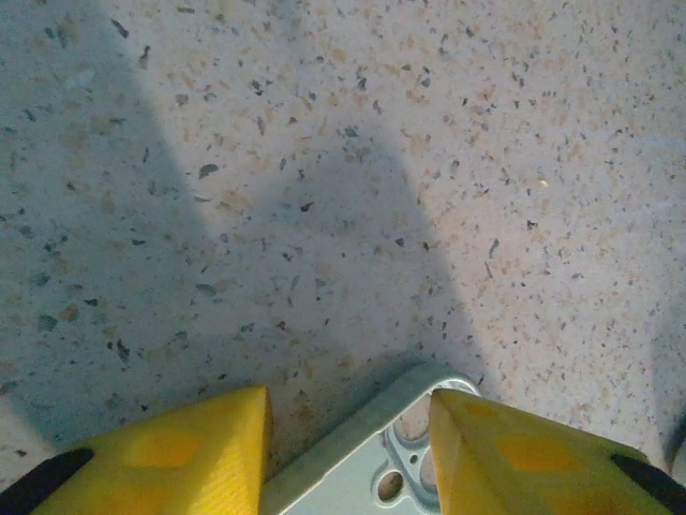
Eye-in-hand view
1. What depth would a depth sensor at the camera report for the spot at pixel x=512, y=122, in mm?
132 millimetres.
2. What depth would a depth sensor at the camera report for the spot at pixel x=114, y=134, in mm?
82 millimetres.
3. What depth would a depth sensor at the camera report for the spot at pixel x=39, y=418, in mm?
76 millimetres.
4. What depth would a depth sensor at the camera report for the spot at pixel x=213, y=372, in mm?
91 millimetres.
5. What depth would a depth sensor at the camera report for the spot at pixel x=310, y=75, in mm?
101 millimetres.
6. What depth would a depth sensor at the camera report for the spot at pixel x=61, y=189, in mm?
78 millimetres.
7. Let me know the depth of the spot at pixel x=53, y=205. Measure in mm.
77 millimetres.
